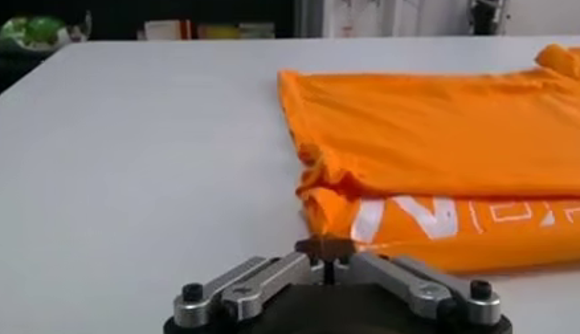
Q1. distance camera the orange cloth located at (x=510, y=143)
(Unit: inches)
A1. 14.1 inches

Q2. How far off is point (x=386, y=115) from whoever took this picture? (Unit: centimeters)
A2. 40.0 centimeters

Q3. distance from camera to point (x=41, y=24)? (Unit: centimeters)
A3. 156.6 centimeters

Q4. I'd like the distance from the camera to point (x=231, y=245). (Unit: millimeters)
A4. 257 millimeters

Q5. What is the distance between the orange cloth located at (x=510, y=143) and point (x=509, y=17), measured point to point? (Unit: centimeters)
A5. 197.9 centimeters

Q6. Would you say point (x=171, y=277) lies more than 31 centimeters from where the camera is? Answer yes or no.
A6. no

